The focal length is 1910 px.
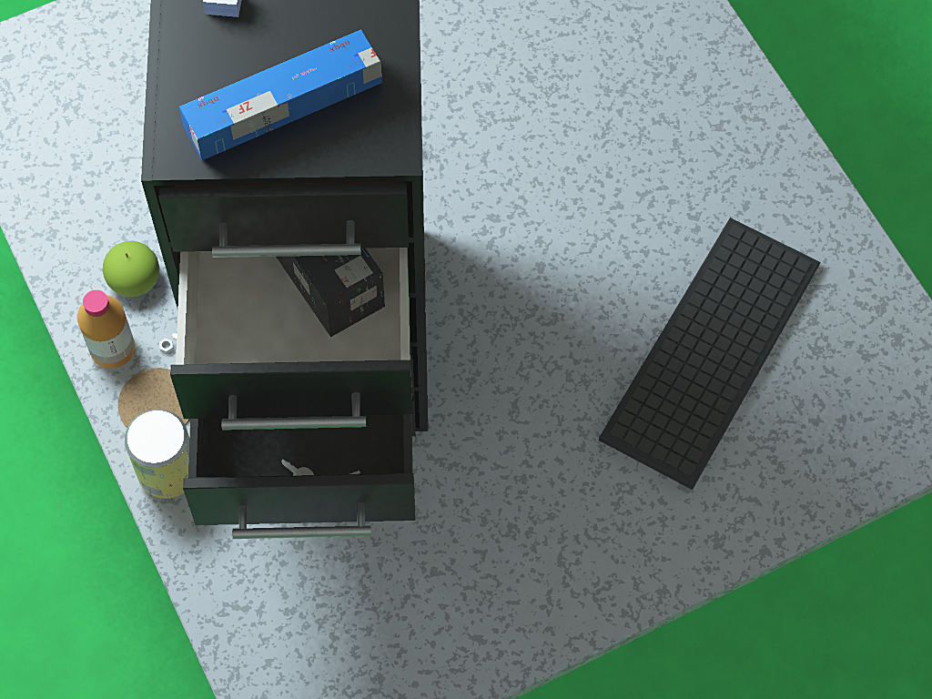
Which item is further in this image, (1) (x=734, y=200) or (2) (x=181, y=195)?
(1) (x=734, y=200)

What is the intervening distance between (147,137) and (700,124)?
96.6cm

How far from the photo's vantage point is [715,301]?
241.9cm

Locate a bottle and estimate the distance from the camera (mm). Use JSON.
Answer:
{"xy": [106, 329], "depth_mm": 2303}

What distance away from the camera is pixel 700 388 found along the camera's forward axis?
2365mm

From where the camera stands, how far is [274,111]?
179.2 centimetres

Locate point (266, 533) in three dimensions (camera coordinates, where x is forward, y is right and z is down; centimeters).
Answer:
(196.5, -20.6, 19.0)

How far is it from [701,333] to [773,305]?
0.101 m

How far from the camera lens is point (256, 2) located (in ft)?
6.173

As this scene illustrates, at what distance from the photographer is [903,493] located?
232.6cm

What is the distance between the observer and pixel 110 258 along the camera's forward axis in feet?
7.830

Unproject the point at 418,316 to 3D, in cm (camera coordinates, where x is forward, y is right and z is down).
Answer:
(206.6, -5.2, -3.6)

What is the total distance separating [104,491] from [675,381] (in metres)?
1.037

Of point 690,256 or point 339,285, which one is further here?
point 690,256

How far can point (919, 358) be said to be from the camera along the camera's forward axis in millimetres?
2405

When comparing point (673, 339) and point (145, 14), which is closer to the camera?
point (673, 339)

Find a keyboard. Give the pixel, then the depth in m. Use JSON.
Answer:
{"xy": [709, 353], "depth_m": 2.389}

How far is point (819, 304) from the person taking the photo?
2.436 meters

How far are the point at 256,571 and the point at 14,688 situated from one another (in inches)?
29.19
